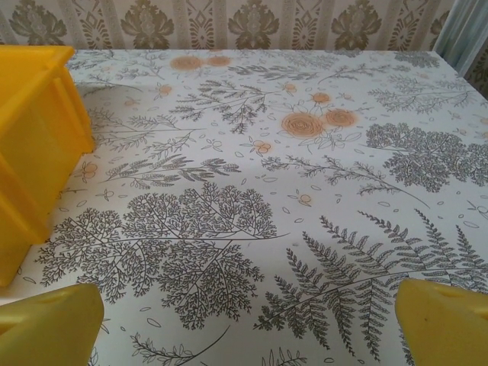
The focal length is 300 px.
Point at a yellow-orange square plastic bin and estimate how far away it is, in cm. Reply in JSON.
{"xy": [44, 121], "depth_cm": 19.3}
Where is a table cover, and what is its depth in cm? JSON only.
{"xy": [258, 197], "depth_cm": 22.6}
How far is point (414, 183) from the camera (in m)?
0.238
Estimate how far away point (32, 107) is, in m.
0.180
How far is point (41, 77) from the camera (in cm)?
18.9
